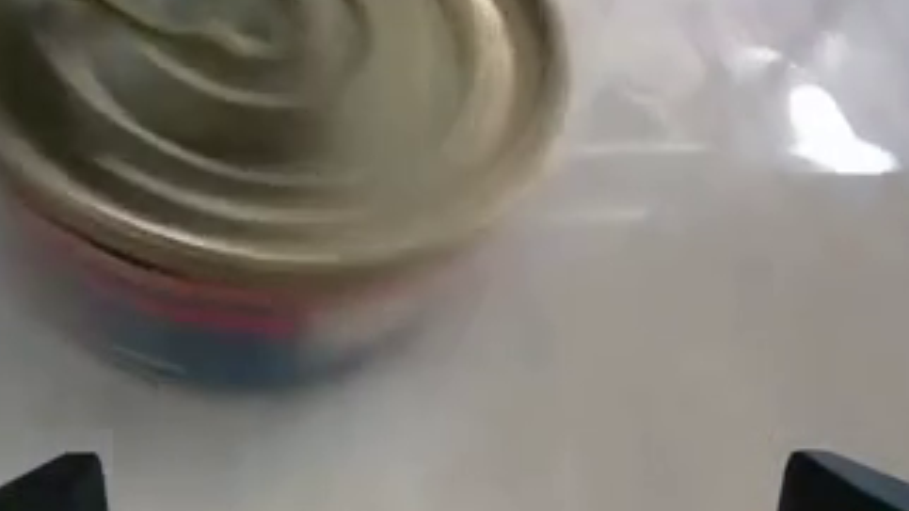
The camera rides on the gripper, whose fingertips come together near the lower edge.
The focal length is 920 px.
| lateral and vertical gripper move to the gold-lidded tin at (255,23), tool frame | 28 mm left, 54 mm up |
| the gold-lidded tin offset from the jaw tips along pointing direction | 32 mm |
